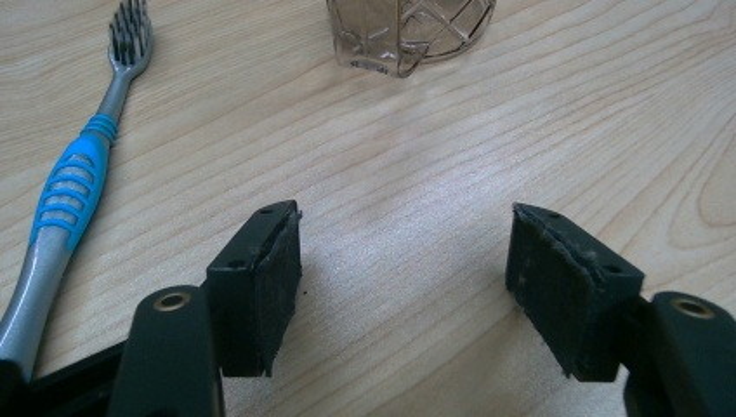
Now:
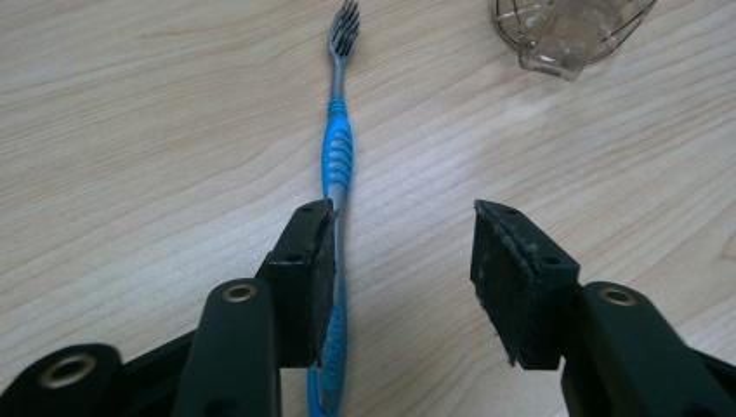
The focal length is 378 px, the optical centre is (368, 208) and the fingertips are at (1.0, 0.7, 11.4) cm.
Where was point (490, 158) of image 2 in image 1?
[298, 180]
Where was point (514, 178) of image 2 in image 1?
[332, 201]
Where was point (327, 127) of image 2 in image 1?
[64, 152]
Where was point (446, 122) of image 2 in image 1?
[249, 138]
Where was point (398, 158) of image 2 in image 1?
[175, 188]
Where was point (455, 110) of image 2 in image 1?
[264, 123]
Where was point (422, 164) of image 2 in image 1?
[206, 192]
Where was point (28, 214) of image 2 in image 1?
out of view
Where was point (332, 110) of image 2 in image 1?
[85, 129]
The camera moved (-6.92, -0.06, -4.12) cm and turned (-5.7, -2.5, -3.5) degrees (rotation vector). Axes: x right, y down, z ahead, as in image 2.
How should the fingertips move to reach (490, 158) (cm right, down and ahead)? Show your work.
Same point in image 1: (298, 180)
Lens distortion: small
Corrected for the turn = (298, 180) rotated by (5.7, 2.5, 3.5) degrees = (317, 138)
Disparity in x = 317 - 490 = -173 px
Pixels from centre = 317 - 368 = -51 px
Depth = (focal length * move right - pixels from centre * move ahead) / disparity = (378 * (-6.92) - (-51) * (-4.12)) / (-173) = (-2615.76 - 210.12) / (-173) = -2825.88 / (-173) = 16.3 cm
Right of the camera = (x - centre x) * depth / focal length = (490 - 368) * 16.3 / 378 = 5.3 cm
Down from the camera = (y - centre y) * depth / focal length = (158 - 208) * 16.3 / 378 = -2.2 cm
Offset = (right, down, depth) - fingertips = (5.3, -2.2, 16.3) - (1.0, 0.7, 11.4) = (4.3, -2.9, 4.9) cm
Between the fingers? no
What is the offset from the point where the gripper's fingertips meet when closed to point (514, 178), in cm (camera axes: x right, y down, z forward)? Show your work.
Same point in image 1: (332, 201)
Lens distortion: small
Corrected for the turn = (332, 201) rotated by (5.7, 2.5, 3.5) degrees = (350, 162)
Disparity in x = 350 - 514 = -164 px
Pixels from centre = 350 - 368 = -18 px
Depth = (focal length * move right - pixels from centre * move ahead) / disparity = (378 * (-6.92) - (-18) * (-4.12)) / (-164) = (-2615.76 - 74.16) / (-164) = -2689.92 / (-164) = 16.4 cm
Right of the camera = (x - centre x) * depth / focal length = (514 - 368) * 16.4 / 378 = 6.3 cm
Down from the camera = (y - centre y) * depth / focal length = (178 - 208) * 16.4 / 378 = -1.3 cm
Offset = (right, down, depth) - fingertips = (6.3, -1.3, 16.4) - (1.0, 0.7, 11.4) = (5.3, -2.0, 5.0) cm
Between the fingers? no
